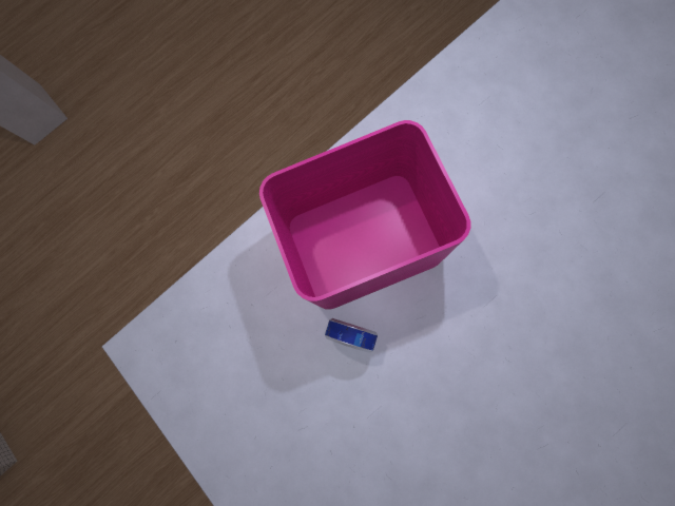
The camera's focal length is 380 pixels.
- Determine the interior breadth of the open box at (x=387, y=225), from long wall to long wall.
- 0.19 meters.
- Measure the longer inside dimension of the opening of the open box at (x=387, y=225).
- 0.24 meters.
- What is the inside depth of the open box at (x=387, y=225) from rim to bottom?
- 0.19 meters.
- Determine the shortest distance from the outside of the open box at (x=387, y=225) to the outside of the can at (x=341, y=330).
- 0.02 meters.
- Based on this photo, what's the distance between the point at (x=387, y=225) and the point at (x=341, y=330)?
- 0.22 meters.
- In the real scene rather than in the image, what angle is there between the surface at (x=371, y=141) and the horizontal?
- 89°.
